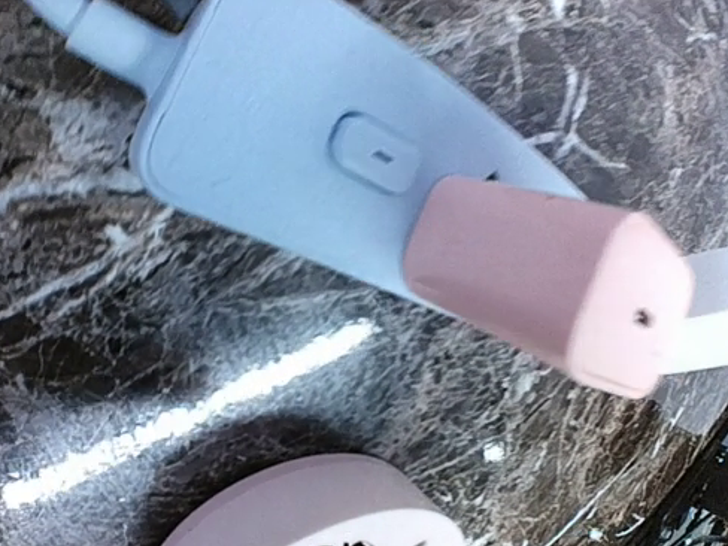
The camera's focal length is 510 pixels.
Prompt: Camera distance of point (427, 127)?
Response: 10 cm

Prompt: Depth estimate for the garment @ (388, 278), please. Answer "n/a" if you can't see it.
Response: n/a

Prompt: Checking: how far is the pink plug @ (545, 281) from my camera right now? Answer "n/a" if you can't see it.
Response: 7 cm

